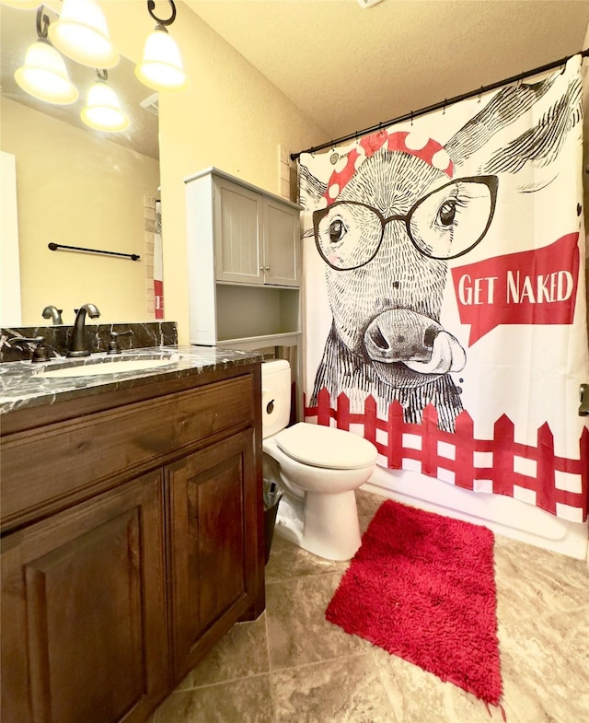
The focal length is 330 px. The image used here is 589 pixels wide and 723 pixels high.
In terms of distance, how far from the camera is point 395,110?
2188 mm

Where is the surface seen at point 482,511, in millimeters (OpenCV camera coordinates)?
(930, 741, 1638)

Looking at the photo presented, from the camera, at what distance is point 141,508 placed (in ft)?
2.40

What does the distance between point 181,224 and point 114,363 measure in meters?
0.79

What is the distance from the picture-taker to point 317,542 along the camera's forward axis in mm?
1474

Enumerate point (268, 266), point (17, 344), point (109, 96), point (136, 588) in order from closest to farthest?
point (136, 588), point (17, 344), point (109, 96), point (268, 266)

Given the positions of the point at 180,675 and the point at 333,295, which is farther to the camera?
the point at 333,295

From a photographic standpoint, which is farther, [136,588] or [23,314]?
[23,314]

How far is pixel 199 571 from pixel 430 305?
148cm

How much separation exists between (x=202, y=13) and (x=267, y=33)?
0.30 meters

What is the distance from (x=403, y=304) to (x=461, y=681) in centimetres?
145

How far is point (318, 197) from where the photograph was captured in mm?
1967

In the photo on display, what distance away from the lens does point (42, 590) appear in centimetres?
58

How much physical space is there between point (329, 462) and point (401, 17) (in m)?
2.03

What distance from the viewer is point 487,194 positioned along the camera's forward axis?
148 centimetres

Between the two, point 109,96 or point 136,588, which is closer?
point 136,588

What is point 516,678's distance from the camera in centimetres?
96

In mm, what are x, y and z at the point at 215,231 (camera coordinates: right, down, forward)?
(-353, -583, 1488)

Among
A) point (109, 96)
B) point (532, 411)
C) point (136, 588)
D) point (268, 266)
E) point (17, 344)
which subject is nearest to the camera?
point (136, 588)

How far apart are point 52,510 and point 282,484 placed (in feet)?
3.95

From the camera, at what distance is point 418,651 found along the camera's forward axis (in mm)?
1032

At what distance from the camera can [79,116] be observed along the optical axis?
3.86ft

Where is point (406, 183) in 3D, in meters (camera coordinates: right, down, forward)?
(0.56, -0.90, 1.67)
